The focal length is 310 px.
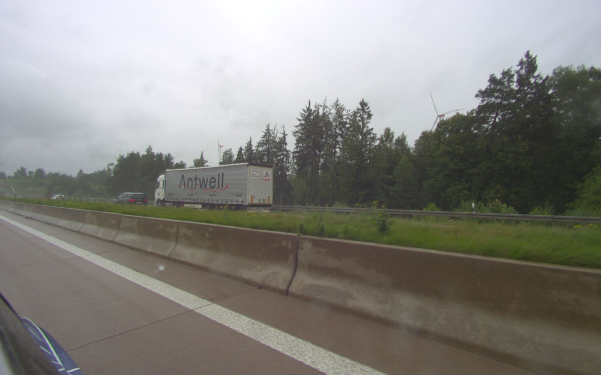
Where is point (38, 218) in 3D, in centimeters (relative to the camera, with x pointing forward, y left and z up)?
(1643, 1351, -166)

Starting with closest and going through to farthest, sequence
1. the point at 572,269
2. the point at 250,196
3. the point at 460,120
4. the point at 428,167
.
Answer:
the point at 572,269 → the point at 250,196 → the point at 460,120 → the point at 428,167

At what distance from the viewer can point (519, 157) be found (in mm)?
40492

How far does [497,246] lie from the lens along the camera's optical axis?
120 inches

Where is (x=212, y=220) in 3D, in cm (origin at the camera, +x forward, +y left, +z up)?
(712, 190, -75)

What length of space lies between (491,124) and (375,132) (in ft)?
60.4

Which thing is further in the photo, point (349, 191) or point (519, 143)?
point (349, 191)

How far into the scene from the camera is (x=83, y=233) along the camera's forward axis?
1092 cm

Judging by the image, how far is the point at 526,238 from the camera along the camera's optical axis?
124 inches

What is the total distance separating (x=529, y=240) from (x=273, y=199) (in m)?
19.9

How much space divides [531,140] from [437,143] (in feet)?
42.7

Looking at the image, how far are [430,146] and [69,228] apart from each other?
64861 millimetres

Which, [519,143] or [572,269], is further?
[519,143]

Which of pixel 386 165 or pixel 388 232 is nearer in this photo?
pixel 388 232

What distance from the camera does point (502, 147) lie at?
41.8 metres

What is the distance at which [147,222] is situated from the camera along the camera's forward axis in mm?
7871

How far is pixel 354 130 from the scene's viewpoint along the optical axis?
177ft

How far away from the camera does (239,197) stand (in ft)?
81.1

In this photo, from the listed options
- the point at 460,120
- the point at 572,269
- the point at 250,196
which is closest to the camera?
the point at 572,269

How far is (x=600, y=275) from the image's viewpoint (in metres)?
2.48

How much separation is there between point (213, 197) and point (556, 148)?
1737 inches

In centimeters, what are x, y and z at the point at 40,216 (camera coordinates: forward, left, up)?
(1684, 1376, -157)

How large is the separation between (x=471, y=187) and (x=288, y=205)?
33.9m
